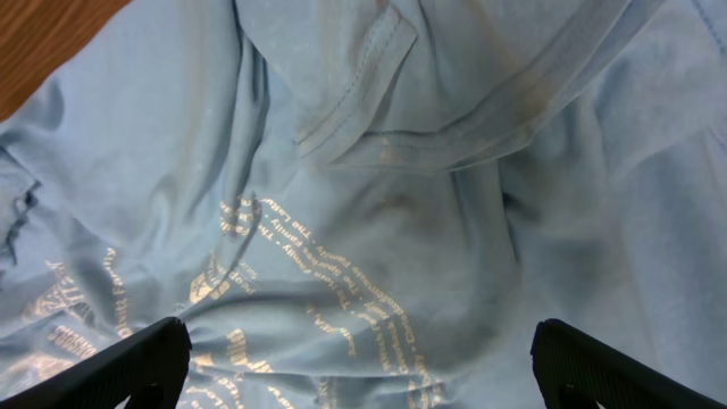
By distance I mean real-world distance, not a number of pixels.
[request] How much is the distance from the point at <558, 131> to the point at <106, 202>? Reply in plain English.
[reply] The vector from the point at <558, 131> to the point at <106, 202> has a length of 0.252 meters.
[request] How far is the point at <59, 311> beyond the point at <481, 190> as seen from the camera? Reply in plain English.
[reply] The range offset of the point at <59, 311> beyond the point at <481, 190> is 0.090 meters.
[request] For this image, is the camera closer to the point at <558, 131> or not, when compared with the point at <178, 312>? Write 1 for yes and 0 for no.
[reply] 1
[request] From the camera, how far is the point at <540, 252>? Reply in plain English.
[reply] The camera is separated from the point at <540, 252> by 0.179 meters.
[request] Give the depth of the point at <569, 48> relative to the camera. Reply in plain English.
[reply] In camera coordinates, the point at <569, 48> has a depth of 0.149 meters.
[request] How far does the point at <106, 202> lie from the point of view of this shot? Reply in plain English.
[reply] The scene depth at the point at <106, 202> is 0.224 meters.
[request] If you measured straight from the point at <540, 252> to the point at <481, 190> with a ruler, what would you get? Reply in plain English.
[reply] A string stretched from the point at <540, 252> to the point at <481, 190> would measure 0.044 meters.
